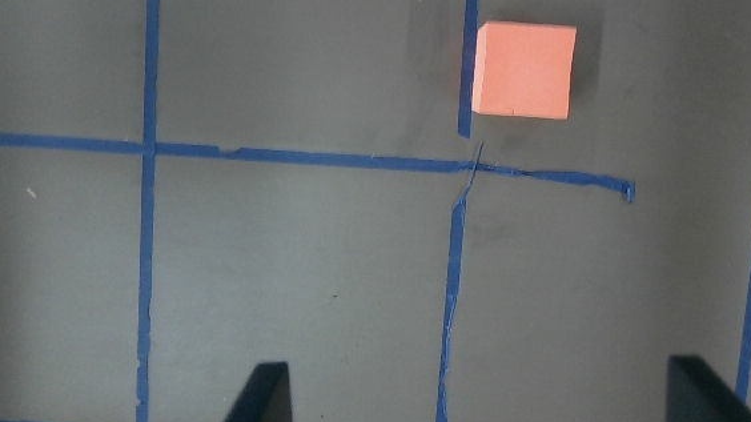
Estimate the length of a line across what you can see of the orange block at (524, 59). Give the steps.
Physical span ≈ 6.0 cm
Edges: (520, 115), (527, 25)
Span in the image = √((527 − 520)² + (115 − 25)²) = 90 px
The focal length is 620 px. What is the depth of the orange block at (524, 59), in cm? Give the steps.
Distance = focal length × physical span / span in the image = 620 × 6.0 / 90 = 41.3 cm
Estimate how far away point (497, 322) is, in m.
0.494
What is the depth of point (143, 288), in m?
0.495
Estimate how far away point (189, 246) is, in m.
0.491
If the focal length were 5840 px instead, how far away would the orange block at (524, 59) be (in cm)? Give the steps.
Distance = focal length × physical span / span in the image = 5840 × 6.0 / 90 = 389.3 cm
